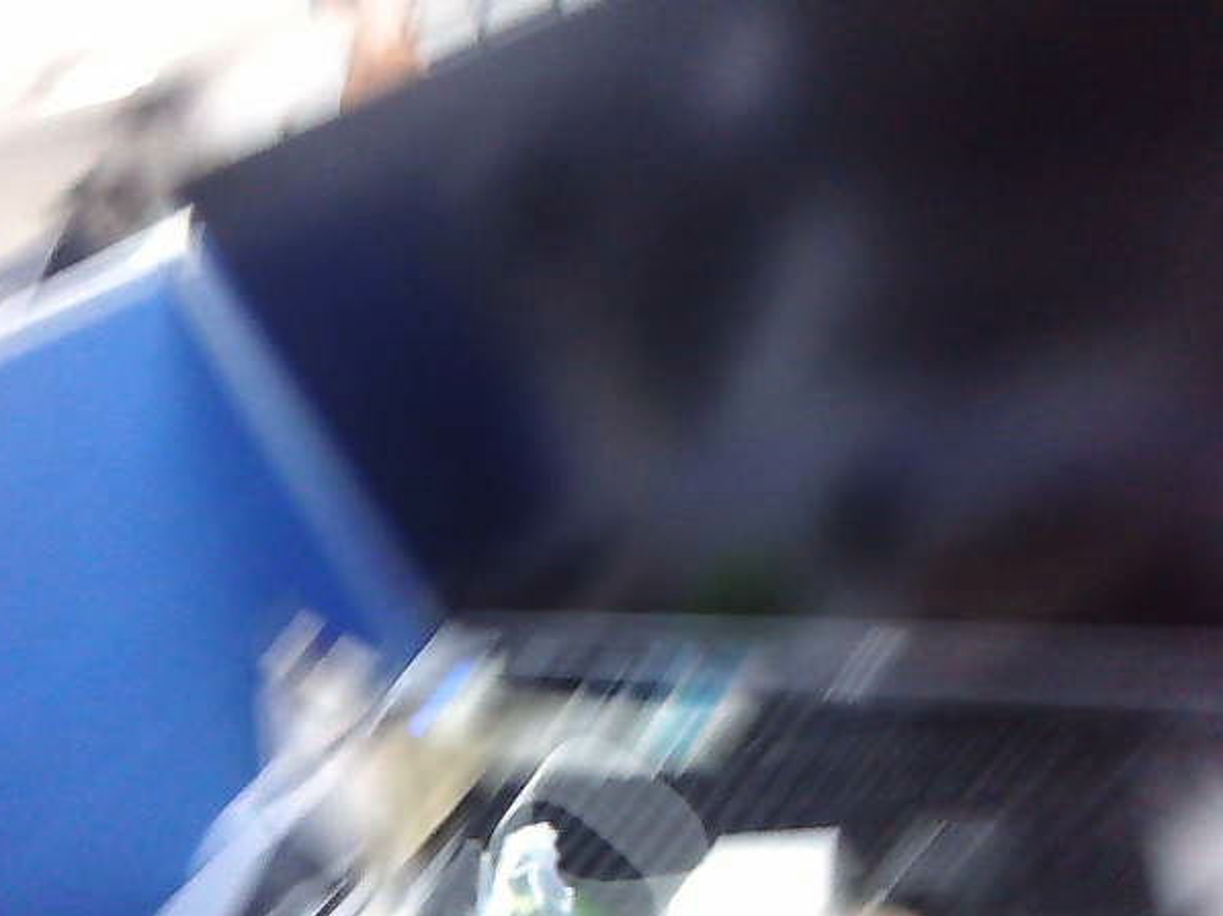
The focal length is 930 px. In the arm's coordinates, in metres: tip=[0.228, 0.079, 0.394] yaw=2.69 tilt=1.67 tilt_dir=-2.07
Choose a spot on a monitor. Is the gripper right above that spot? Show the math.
Monitor: at (771, 306)
Going straight down, the gripper lands: below the image
Offset right in the image ≈ 0.066 m
Offset up in the image ≈ 0.310 m
Image right, in the arm's axes = (cos(yaw), sin(yaw)) = (cos(2.69), sin(2.69)) = (-0.900, 0.436)
Image up, in the arm's axes = (-sin(yaw), cos(yaw)) = (-0.436, -0.900)
Move = offset right × image right + offset up × image up = 0.066 × (-0.900, 0.436) + 0.310 × (-0.436, -0.900) = (-0.195, -0.250) m
Target = tip + move = (0.228, 0.079) + (-0.195, -0.250) = (0.033, -0.171) m
Distance to move = √((-0.195)² + (-0.250)²) = 0.317 m
Lined up (within 0.02 m)? 0.317 ≥ 0.02, so no
